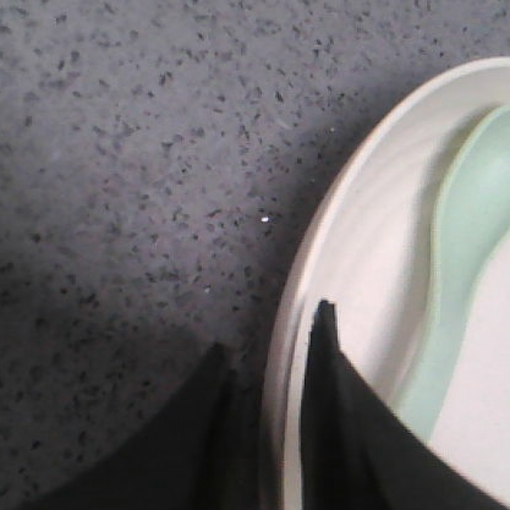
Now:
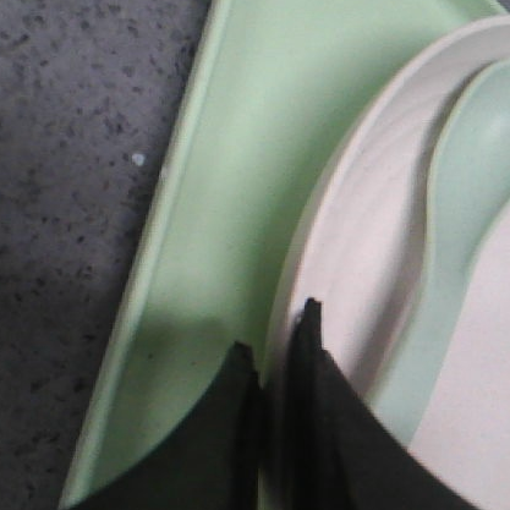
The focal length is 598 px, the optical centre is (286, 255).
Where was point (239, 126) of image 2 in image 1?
out of view
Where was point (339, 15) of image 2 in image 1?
out of view
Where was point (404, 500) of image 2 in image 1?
on the gripper
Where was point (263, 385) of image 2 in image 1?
on the gripper
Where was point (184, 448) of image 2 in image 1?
on the gripper
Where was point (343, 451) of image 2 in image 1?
on the gripper
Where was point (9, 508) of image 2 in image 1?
out of view
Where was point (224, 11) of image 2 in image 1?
out of view
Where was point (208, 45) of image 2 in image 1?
out of view
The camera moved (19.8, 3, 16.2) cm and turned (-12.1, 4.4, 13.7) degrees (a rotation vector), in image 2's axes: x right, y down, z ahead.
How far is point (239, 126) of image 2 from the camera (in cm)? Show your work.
Same point in image 1: out of view, so can't triangulate
Depth ≈ 15.5 cm
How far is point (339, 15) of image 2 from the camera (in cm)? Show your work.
Same point in image 1: out of view, so can't triangulate
Depth ≈ 18.1 cm
